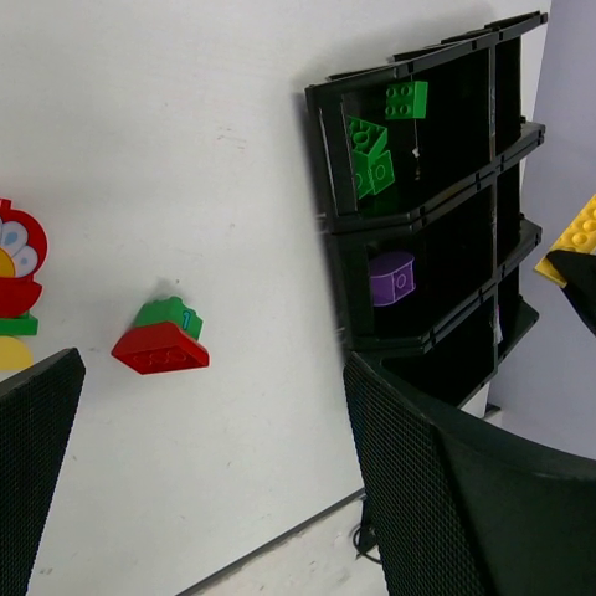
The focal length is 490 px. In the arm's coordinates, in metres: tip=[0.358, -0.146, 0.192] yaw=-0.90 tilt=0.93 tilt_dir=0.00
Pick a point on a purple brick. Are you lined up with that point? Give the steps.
Purple brick: pixel (390, 270)
Going straight down, the gripper lands at: (43, 289)
Error right in the picture ≈ 0.318 m
Error up in the picture ≈ -0.013 m (measured in the arm's xy plane; from this camera angle, the point appears above the landing spot)
Picture right, in the arm's axes = (cos(yaw), sin(yaw)) = (cos(-0.90), sin(-0.90)) = (0.622, -0.783)
Picture up, in the arm's axes = (-sin(yaw), cos(yaw)) = (0.783, 0.622)
Move = error right × picture right + error up × picture up = 0.318 × (0.622, -0.783) + (-0.013) × (0.783, 0.622) = (0.188, -0.257) m
Goal = tip + move = (0.358, -0.146) + (0.188, -0.257) = (0.546, -0.403) m
Length of the move = √(0.188² + (-0.257)²) = 0.318 m
Lined up (within 0.02 m)? 0.318 ≥ 0.02, so no
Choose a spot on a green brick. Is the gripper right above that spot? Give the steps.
Green brick: pixel (170, 309)
Going straight down, the gripper lands at: (43, 289)
Error right in the picture ≈ 0.083 m
Error up in the picture ≈ -0.022 m
Picture right, in the arm's axes = (cos(yaw), sin(yaw)) = (cos(-0.90), sin(-0.90)) = (0.622, -0.783)
Picture up, in the arm's axes = (-sin(yaw), cos(yaw)) = (0.783, 0.622)
Move = error right × picture right + error up × picture up = 0.083 × (0.622, -0.783) + (-0.022) × (0.783, 0.622) = (0.034, -0.079) m
Goal = tip + move = (0.358, -0.146) + (0.034, -0.079) = (0.392, -0.225) m
Length of the move = √(0.034² + (-0.079)²) = 0.086 m
Lined up (within 0.02 m)? 0.086 ≥ 0.02, so no
